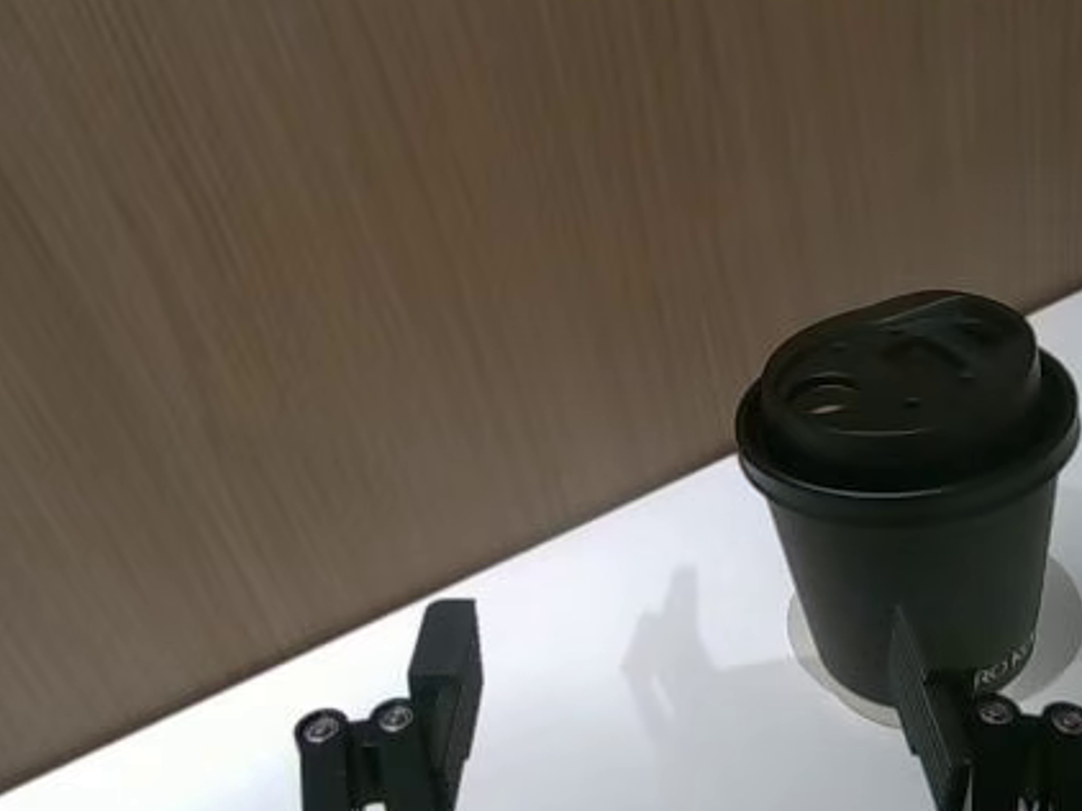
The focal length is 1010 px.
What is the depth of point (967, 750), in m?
0.147
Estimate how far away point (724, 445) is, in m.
0.444
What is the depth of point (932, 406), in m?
0.242
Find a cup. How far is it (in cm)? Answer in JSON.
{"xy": [916, 499], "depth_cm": 23.5}
